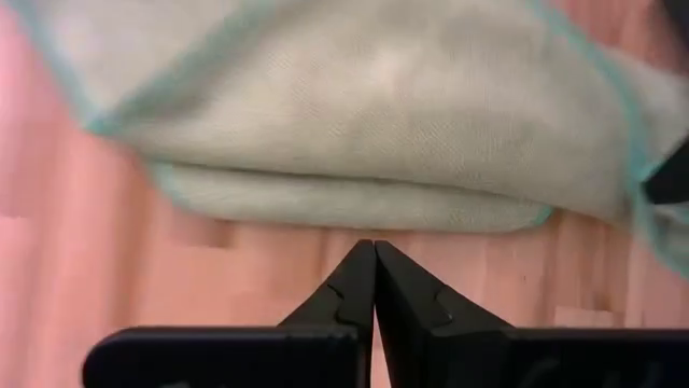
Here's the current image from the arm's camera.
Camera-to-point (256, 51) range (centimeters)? 16.8 centimeters
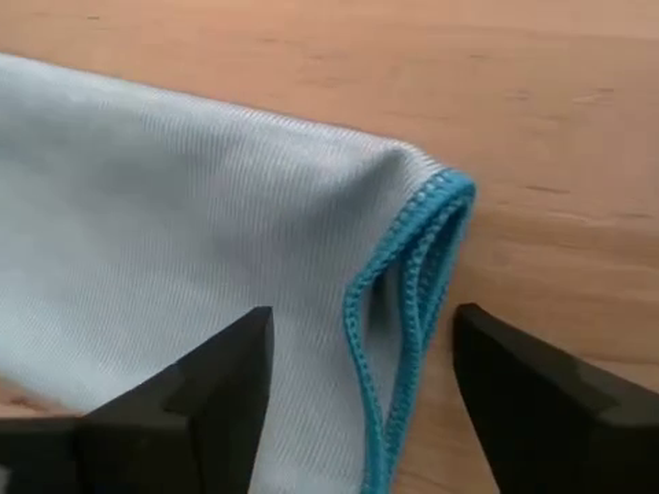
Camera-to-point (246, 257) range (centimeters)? 11.9 centimeters
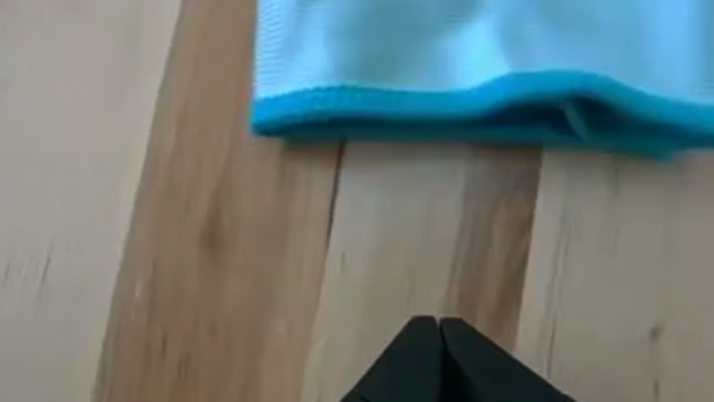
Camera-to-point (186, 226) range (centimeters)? 13.4 centimeters
